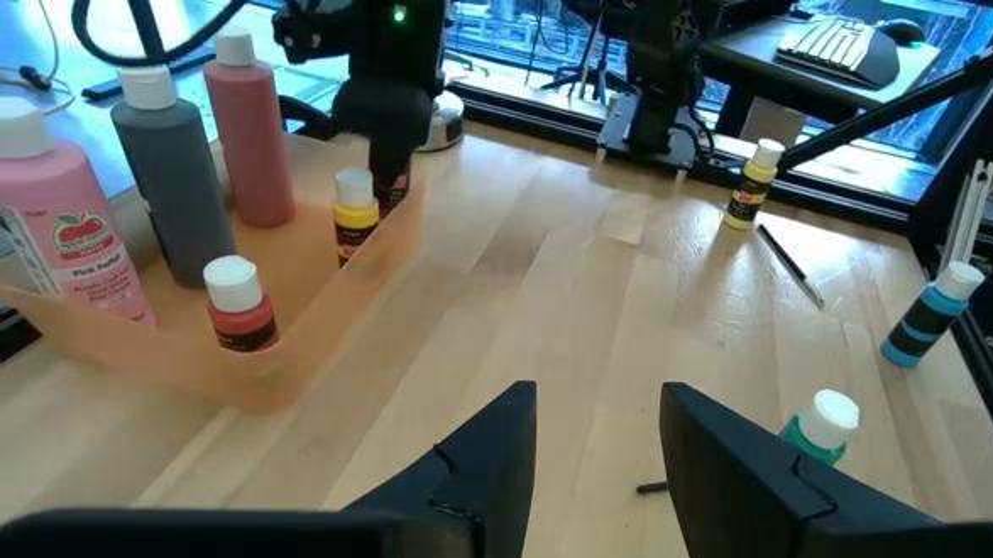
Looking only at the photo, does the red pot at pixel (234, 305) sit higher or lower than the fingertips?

The red pot at pixel (234, 305) is higher in the photo.

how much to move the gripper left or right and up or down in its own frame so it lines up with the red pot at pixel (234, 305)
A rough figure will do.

It's 7 in left and 2 in down in the gripper's frame.

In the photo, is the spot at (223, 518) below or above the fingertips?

The spot at (223, 518) appears below the fingertips in the photo.

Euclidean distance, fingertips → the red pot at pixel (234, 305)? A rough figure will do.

That's about 11 in.

